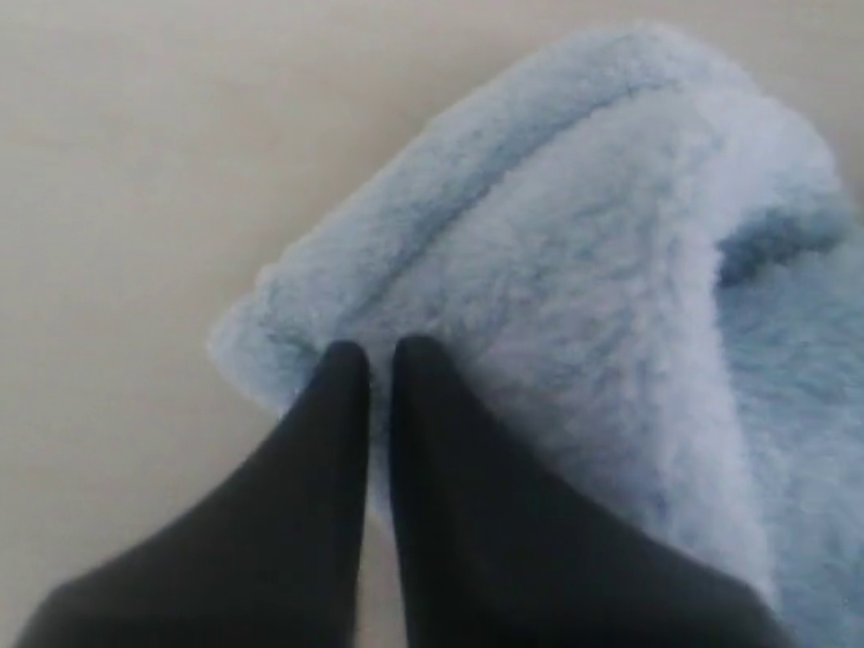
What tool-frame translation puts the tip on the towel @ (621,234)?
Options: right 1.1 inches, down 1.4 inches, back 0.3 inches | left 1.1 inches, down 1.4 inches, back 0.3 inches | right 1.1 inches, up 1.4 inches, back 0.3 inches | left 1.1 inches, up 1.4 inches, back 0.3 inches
right 1.1 inches, up 1.4 inches, back 0.3 inches
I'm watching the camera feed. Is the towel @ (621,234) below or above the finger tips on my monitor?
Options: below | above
above
